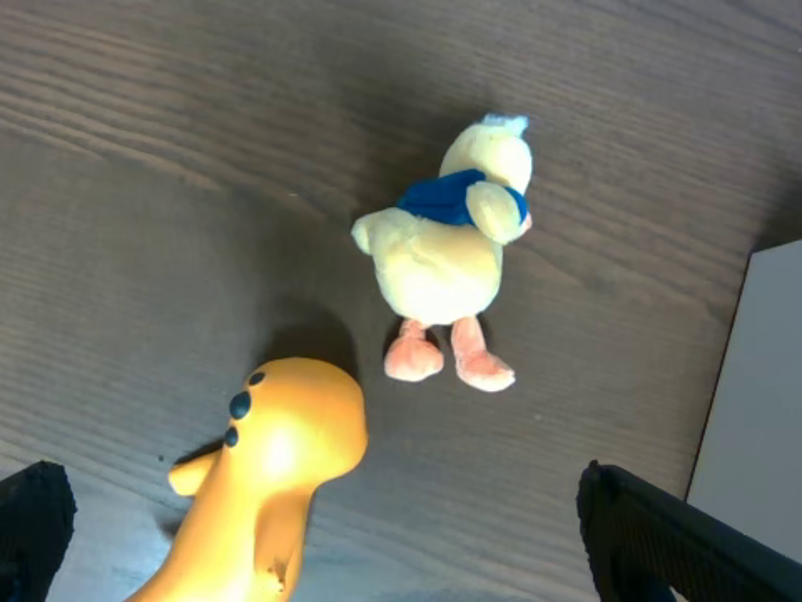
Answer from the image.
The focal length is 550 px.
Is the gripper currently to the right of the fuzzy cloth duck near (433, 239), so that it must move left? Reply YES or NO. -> NO
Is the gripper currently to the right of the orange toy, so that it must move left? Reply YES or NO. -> YES
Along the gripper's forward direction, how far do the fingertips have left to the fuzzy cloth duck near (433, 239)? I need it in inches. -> about 6.9 in
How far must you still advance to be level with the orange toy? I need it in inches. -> about 4.7 in
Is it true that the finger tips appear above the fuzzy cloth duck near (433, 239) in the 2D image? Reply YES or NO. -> NO
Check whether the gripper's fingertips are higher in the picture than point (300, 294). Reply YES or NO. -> NO
